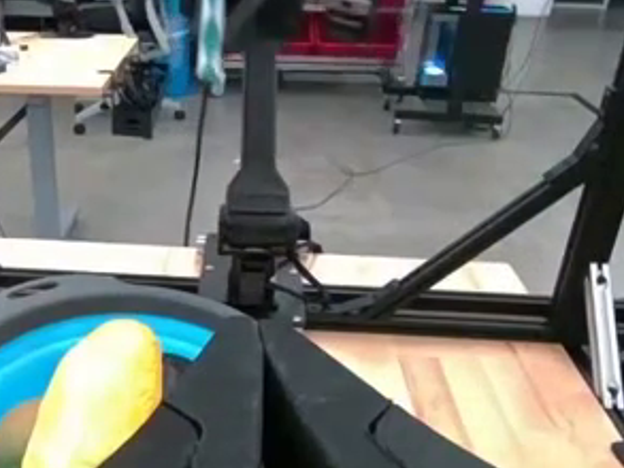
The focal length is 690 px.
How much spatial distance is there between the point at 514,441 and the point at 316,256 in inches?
14.75

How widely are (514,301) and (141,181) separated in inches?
102.99

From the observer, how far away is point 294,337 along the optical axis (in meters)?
0.099

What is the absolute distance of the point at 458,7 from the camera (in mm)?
4071

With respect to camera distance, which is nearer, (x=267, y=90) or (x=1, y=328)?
(x=1, y=328)

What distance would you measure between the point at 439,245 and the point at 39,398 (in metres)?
2.667

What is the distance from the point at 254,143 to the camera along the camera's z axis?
77.5 centimetres

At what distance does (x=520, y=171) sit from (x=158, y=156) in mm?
1887

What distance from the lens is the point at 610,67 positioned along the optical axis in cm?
560.7

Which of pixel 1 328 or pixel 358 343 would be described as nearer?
pixel 1 328

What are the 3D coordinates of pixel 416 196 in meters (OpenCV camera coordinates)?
(0.470, -0.175, 3.369)

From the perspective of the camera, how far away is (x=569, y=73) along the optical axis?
5.491 meters

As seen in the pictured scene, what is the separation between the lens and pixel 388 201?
3.317 metres

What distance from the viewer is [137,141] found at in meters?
3.748

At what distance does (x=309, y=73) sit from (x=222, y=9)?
15.298ft

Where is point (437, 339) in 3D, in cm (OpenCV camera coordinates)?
(14.2, 12.3, 84.1)

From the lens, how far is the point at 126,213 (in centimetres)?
296.8

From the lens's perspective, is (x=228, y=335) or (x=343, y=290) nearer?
(x=228, y=335)

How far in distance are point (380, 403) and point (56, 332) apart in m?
0.366

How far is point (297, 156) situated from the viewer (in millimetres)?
3728

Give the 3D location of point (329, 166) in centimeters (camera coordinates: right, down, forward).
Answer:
(7.1, -34.4, 361.3)

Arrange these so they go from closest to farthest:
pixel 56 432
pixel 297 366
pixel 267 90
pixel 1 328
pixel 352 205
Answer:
pixel 297 366, pixel 56 432, pixel 1 328, pixel 267 90, pixel 352 205

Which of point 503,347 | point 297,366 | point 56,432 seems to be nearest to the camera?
point 297,366
